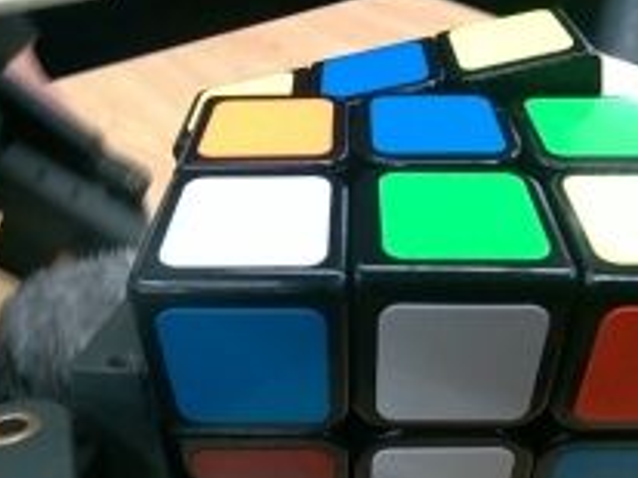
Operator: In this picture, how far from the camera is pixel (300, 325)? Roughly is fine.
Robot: About 67 millimetres.
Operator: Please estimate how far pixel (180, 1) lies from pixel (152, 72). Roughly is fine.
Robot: That's roughly 756 millimetres.
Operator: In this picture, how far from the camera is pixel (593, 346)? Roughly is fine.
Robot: Estimated at 67 millimetres.
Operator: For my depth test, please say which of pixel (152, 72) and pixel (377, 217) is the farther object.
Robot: I think pixel (152, 72).
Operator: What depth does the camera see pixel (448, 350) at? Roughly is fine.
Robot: 68 millimetres.
